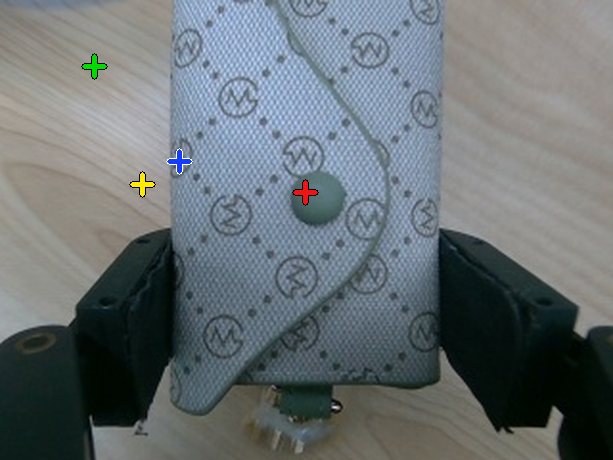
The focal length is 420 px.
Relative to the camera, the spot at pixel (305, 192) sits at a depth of 0.081 m.
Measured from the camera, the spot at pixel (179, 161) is 0.083 m away.
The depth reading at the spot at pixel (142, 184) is 0.138 m.
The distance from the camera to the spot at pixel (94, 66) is 0.138 m.
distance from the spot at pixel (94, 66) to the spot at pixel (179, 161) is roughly 0.084 m
